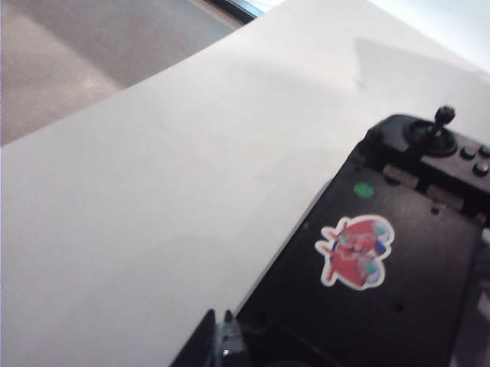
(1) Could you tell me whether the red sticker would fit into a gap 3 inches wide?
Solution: Yes
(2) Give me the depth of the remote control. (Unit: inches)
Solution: Roughly 6.2 inches from the viewpoint.
